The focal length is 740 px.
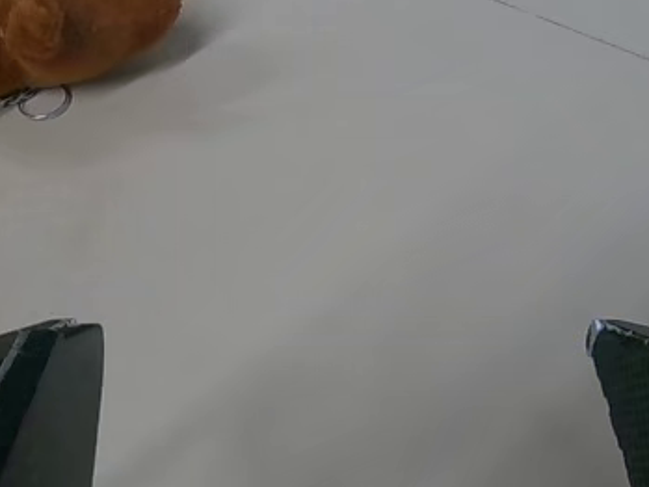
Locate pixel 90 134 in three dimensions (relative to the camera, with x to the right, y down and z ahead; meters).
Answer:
(-0.076, -0.035, 0.234)

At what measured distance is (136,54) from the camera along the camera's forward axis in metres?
0.236

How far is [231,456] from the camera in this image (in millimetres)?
151

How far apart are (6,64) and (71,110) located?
0.027 m

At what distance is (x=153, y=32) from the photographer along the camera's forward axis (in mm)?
229

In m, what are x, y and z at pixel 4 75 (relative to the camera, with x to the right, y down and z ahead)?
(-0.100, -0.053, 0.224)

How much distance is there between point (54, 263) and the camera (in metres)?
0.205

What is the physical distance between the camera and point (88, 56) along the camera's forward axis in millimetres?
227

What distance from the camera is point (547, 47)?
0.234 meters

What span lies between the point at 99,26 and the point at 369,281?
11.4 centimetres

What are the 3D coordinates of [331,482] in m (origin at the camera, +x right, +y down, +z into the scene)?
(0.001, 0.048, 0.145)

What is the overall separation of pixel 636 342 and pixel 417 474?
0.200 feet

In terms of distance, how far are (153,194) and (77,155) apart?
33 mm

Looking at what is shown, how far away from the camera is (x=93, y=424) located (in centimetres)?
9.1

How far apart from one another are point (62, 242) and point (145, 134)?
0.147 feet

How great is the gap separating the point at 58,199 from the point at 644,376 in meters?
0.178

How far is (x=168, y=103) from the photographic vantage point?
0.779 ft

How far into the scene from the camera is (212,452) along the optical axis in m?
0.151
